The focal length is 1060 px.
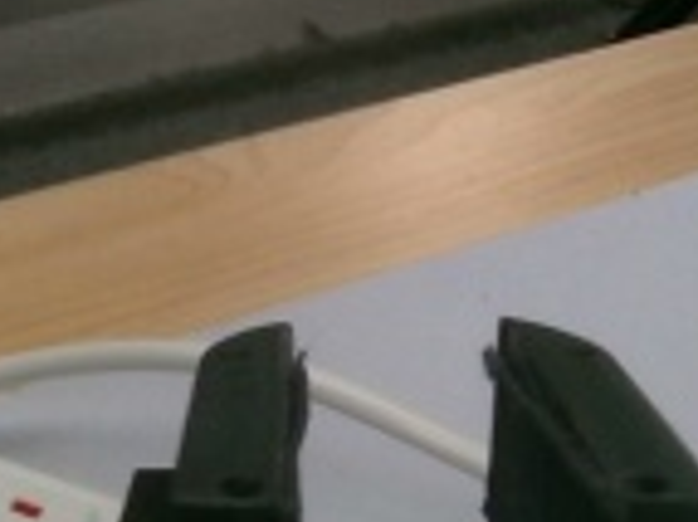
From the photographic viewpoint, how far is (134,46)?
1.529m

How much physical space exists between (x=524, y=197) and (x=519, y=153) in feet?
0.079

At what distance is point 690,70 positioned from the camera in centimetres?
43.9

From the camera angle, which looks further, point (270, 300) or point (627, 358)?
point (270, 300)

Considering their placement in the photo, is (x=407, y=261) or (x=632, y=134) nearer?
(x=407, y=261)

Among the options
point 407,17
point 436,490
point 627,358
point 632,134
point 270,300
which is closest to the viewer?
point 436,490

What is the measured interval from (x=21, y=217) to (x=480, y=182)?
0.158 m

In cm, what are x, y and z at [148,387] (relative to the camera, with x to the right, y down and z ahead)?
(-5.3, 3.4, 27.5)

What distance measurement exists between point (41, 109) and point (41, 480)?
1.264 metres

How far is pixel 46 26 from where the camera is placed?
5.080 ft

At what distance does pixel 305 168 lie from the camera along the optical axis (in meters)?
0.377

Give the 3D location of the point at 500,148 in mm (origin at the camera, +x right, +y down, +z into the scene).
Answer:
(54, -40, 393)

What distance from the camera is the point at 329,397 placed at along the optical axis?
0.225 metres

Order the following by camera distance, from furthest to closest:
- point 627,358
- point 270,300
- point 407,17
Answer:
1. point 407,17
2. point 270,300
3. point 627,358

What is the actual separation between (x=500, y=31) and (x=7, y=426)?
1439 millimetres

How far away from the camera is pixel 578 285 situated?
31.4 centimetres

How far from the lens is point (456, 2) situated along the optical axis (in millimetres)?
1667

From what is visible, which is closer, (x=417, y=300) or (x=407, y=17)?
(x=417, y=300)

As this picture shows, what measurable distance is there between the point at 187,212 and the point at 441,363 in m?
0.114

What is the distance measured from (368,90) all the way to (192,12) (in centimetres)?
31.2

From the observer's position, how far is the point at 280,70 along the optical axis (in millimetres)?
1507

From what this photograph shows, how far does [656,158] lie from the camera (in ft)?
1.304

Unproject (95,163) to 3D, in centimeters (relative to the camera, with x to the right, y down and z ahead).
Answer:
(-32.3, -12.2, 133.9)
